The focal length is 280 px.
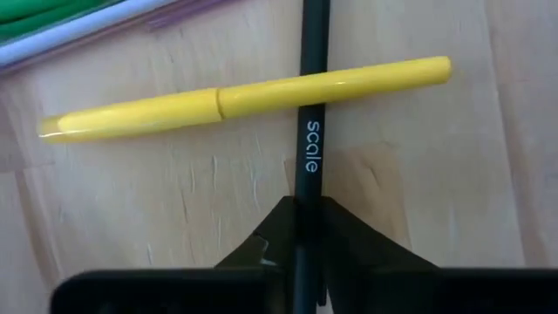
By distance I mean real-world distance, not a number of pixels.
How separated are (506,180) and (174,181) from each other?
0.123 metres

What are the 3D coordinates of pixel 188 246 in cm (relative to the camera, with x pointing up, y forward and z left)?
(-3.2, 10.4, 3.4)

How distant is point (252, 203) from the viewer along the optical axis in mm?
103

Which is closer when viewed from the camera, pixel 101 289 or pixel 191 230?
pixel 101 289

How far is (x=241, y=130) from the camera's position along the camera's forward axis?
0.334 feet

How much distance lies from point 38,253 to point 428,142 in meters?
0.149

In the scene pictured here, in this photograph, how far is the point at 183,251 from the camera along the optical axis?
0.104 metres

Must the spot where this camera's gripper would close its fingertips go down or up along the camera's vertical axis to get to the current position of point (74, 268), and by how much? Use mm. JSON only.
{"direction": "down", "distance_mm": 21}

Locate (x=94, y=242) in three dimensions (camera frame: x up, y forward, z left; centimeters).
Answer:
(-3.1, 10.3, 6.9)

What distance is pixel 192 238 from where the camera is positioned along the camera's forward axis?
0.104 m

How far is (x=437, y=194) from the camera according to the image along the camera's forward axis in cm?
10.5

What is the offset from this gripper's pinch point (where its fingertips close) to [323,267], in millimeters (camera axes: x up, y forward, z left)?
(-15, -19, -3)

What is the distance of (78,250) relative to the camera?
0.339 feet

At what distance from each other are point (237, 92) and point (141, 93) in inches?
1.49

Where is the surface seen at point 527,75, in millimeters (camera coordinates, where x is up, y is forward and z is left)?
(31, 103, -90)

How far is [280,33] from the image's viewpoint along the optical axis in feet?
0.329

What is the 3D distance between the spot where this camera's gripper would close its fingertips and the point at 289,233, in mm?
36

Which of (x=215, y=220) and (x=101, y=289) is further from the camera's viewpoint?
(x=215, y=220)

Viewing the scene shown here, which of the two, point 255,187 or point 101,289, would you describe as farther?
point 255,187

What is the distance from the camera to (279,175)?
0.103 metres

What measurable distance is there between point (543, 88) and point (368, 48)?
0.067 meters

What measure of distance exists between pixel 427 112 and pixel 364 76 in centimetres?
3.3

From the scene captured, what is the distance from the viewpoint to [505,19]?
101 mm

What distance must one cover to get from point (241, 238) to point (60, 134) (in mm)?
71

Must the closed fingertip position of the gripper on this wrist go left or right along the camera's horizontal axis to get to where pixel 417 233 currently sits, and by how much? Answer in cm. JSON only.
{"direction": "right", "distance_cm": 4.1}
